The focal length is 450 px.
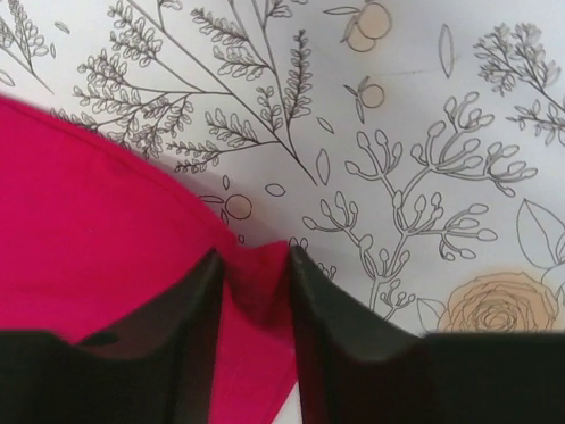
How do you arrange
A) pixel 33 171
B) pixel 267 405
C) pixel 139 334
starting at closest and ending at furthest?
pixel 139 334, pixel 33 171, pixel 267 405

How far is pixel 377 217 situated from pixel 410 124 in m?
0.03

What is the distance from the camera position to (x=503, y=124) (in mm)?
131

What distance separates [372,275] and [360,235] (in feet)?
0.05

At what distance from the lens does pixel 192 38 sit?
0.13 m

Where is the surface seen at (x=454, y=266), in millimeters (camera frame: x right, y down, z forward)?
(56, 18, 150)

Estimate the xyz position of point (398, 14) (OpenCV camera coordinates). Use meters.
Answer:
(0.032, -0.054, 0.121)

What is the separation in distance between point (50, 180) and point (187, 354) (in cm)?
10.3

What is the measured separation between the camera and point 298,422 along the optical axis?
184 mm

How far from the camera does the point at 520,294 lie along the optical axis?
0.499ft

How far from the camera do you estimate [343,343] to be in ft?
0.24

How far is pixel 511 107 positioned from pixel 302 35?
6.3 centimetres

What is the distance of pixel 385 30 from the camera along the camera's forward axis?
12.3 centimetres

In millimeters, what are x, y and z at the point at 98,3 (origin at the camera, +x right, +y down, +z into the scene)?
(-54, -61, 126)

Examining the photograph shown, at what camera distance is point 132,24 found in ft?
0.42

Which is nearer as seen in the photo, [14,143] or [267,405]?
[14,143]

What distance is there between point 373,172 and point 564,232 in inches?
2.45

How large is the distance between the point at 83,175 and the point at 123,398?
11.4cm

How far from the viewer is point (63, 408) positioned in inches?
1.45

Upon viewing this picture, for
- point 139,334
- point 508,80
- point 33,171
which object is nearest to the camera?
point 139,334

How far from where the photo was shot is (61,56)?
0.13m

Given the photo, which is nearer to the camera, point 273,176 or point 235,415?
point 273,176
